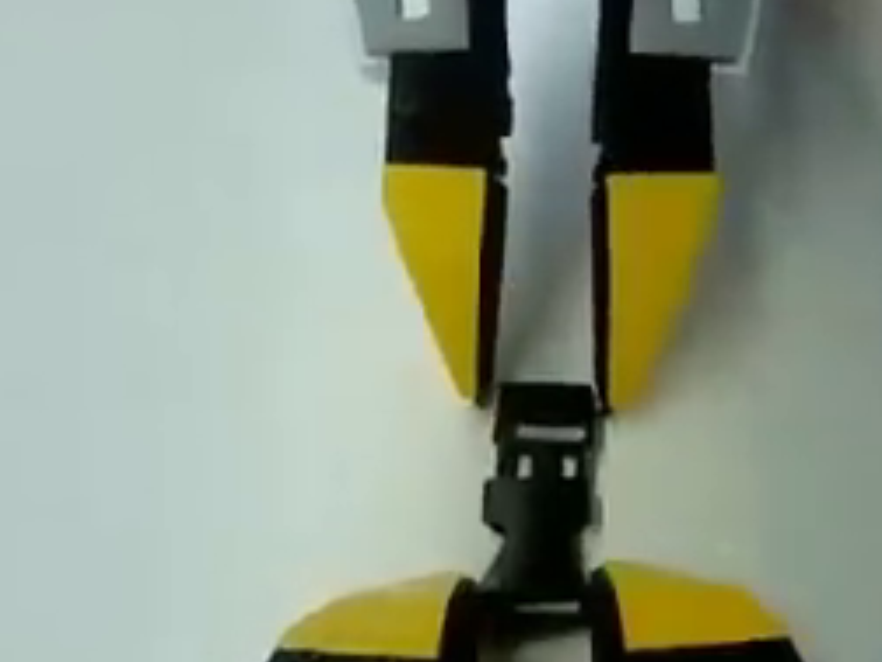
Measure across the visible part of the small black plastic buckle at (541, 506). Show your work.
Real size ~ 2.1 cm
Edges: (484, 506), (596, 506)
Size in the image = 596 - 484 = 112 px
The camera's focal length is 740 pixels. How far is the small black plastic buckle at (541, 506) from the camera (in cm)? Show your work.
Depth = focal length * real size / size in the image = 740 * 2.1 / 112 = 13.9 cm
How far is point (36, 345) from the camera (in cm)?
17.3
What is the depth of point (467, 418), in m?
0.155
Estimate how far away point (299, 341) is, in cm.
17.2
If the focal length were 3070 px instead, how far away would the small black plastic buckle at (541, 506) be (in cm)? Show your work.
Depth = focal length * real size / size in the image = 3070 * 2.1 / 112 = 57.6 cm
